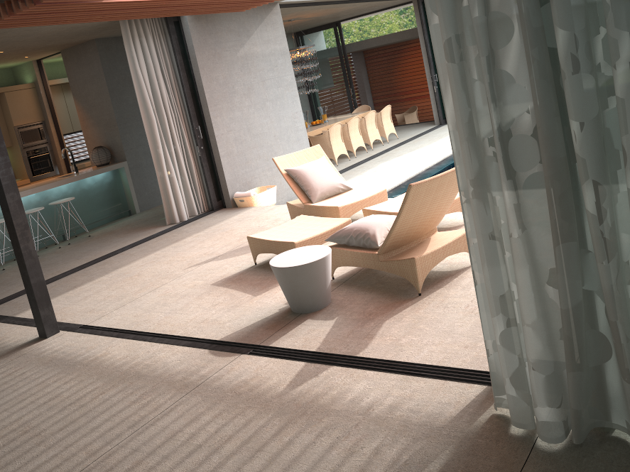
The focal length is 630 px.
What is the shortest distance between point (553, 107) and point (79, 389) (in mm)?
3434

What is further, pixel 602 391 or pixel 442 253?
pixel 442 253

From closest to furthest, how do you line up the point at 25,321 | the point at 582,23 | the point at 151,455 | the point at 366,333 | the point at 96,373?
the point at 582,23, the point at 151,455, the point at 366,333, the point at 96,373, the point at 25,321

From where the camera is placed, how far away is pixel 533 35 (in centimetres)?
219

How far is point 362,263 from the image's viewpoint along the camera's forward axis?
4.90 metres

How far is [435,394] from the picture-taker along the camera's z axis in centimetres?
322

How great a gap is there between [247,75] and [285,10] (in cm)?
281

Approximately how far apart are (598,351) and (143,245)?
6465 millimetres

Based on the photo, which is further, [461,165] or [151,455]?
[151,455]

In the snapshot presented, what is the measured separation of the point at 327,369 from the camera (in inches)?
147

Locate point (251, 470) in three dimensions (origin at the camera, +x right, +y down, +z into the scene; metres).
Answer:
(-0.28, 1.05, 2.95)

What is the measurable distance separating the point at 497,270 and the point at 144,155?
355 inches

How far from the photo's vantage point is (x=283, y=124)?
10306mm

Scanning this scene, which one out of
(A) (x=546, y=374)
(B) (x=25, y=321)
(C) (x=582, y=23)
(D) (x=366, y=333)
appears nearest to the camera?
(C) (x=582, y=23)

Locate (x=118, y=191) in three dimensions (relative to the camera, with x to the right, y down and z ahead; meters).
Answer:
(-3.29, -0.75, 10.48)

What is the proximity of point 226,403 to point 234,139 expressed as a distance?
6288 millimetres

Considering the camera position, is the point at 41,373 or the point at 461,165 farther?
the point at 41,373

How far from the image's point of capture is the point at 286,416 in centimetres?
333

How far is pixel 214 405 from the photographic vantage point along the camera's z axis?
3612 millimetres

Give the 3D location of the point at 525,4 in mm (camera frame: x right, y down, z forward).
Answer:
(753, -823, 2166)

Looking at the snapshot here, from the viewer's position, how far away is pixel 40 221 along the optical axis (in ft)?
29.6

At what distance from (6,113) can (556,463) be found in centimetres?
1100

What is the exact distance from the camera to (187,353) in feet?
14.4
